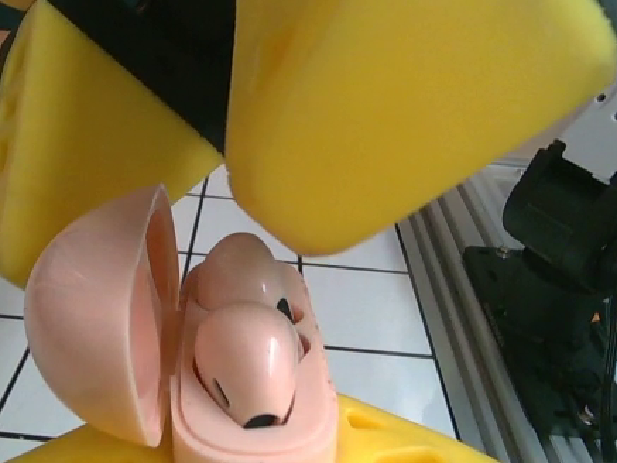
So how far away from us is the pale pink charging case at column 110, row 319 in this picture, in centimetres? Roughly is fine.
approximately 6 cm

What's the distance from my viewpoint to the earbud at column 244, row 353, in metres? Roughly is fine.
approximately 0.06 m

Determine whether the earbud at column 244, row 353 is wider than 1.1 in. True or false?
false

